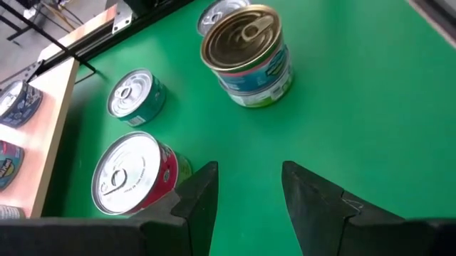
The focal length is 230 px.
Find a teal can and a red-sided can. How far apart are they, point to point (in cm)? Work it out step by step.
Teal can: pixel (134, 96), depth: about 33.3 cm
Red-sided can: pixel (134, 174), depth: about 22.7 cm
Difference in the image plane: about 10.3 cm
Depth difference = 33.3 - 22.7 = 10.6 cm
Total distance = sqrt(difference in the image plane^2 + depth difference^2) = sqrt(10.3^2 + 10.6^2) = 14.8 cm
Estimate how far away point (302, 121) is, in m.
0.243
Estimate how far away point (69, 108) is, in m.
0.455
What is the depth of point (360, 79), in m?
0.236
